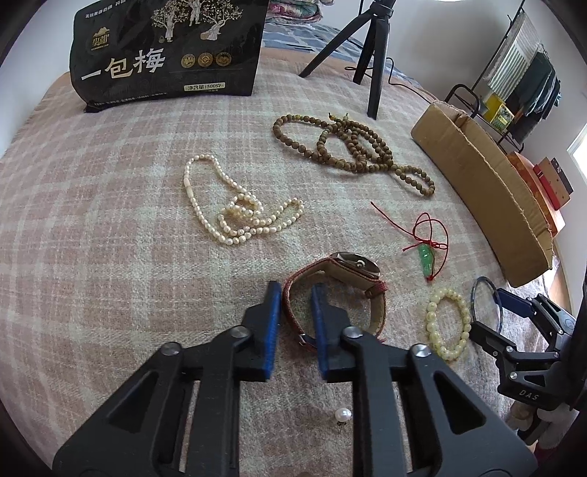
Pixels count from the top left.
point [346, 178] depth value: 18.3cm
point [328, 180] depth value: 17.6cm
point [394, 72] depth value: 57.9cm
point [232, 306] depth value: 11.3cm
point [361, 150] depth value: 20.8cm
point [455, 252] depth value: 17.4cm
